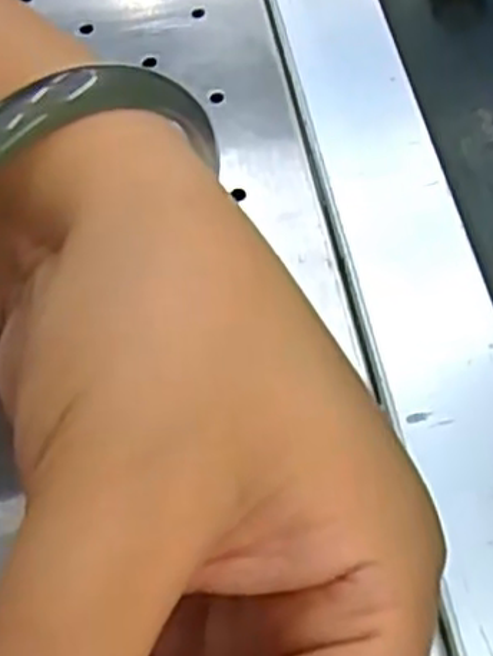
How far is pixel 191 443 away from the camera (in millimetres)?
136

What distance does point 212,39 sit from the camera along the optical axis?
0.309 metres

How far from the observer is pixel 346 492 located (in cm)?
14.3

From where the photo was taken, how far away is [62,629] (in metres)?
0.126

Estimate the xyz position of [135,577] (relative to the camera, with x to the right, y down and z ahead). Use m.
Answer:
(-0.015, 0.033, 0.130)

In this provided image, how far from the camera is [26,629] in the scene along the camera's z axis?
0.411 ft

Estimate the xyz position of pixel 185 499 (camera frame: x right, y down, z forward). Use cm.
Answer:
(-0.9, 2.4, 13.5)

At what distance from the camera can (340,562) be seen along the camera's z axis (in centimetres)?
14.1

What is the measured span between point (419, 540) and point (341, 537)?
14 millimetres

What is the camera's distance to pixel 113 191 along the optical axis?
0.162m

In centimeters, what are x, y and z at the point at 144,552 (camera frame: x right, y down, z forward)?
(-1.4, 3.0, 13.1)

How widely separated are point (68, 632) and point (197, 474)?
0.026 meters

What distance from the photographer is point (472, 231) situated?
0.881ft

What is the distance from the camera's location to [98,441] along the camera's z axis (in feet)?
0.438
